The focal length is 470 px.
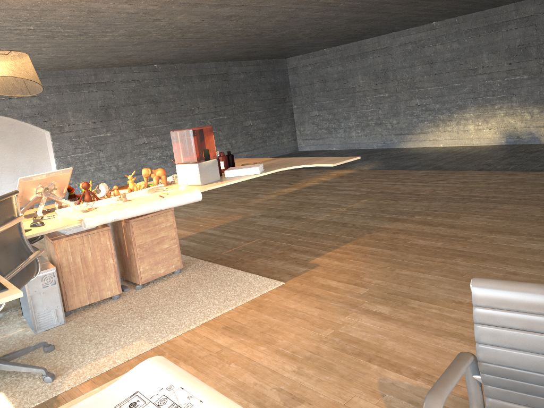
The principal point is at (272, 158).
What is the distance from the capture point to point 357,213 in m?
5.12

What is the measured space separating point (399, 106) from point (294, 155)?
118 inches

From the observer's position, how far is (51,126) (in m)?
8.88

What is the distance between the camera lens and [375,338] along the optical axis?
8.12 ft

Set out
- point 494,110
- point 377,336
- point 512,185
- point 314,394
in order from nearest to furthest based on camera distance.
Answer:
point 314,394, point 377,336, point 512,185, point 494,110

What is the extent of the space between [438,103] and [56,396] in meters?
9.19

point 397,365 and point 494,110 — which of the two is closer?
point 397,365

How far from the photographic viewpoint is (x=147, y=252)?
12.2ft

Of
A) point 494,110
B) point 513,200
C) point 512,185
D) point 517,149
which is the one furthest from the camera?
point 494,110

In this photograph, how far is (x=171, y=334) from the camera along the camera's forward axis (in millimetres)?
2833

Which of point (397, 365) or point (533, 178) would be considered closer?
point (397, 365)

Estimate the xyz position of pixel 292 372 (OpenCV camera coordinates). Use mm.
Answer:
(99, 1036, 2269)

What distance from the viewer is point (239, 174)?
395cm

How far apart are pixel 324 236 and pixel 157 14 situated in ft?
10.4

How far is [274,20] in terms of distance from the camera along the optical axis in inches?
273

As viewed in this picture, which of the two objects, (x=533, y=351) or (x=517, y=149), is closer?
(x=533, y=351)

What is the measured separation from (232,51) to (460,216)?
653 centimetres

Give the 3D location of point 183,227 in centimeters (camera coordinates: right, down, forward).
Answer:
(-107, 82, 562)

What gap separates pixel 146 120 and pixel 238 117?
2.53m

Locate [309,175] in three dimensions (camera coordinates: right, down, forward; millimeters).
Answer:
(656, 291, 8219)

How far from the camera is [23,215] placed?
8.70 feet

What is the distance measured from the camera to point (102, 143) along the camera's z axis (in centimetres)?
953

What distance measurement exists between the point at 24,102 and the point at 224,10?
4928 millimetres
